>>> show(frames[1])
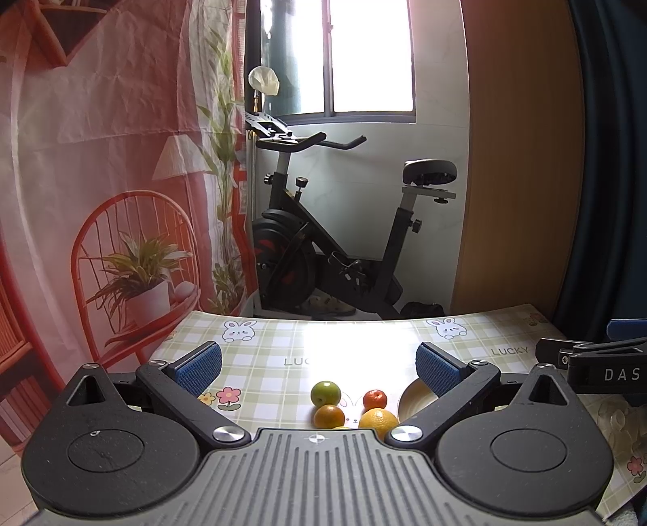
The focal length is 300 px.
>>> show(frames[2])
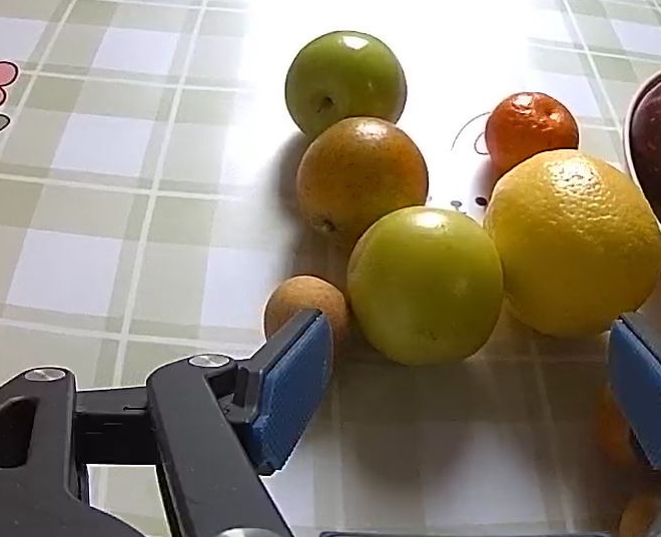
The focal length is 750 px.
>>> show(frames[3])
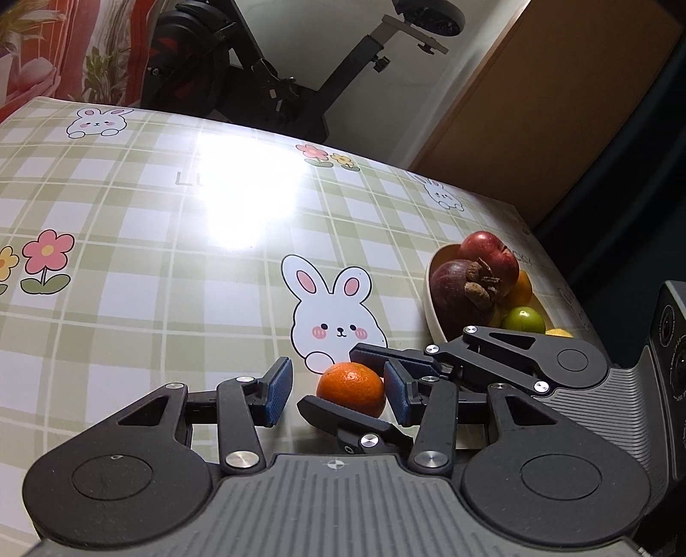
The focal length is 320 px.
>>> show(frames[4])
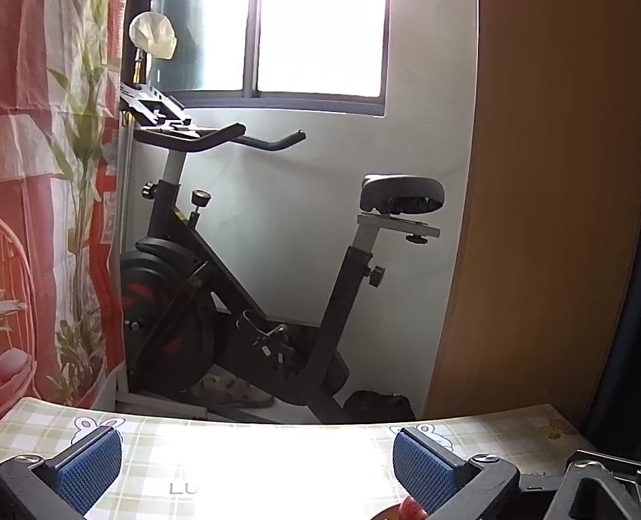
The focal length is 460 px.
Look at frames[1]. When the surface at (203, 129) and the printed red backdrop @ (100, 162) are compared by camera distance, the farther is the surface at (203, 129).
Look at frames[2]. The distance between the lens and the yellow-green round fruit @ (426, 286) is 20.1 cm.
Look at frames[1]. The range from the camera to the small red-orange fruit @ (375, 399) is 40.3 cm.
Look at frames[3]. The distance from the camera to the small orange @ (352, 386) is 13.7 cm.
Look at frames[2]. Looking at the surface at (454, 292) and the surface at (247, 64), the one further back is the surface at (247, 64).
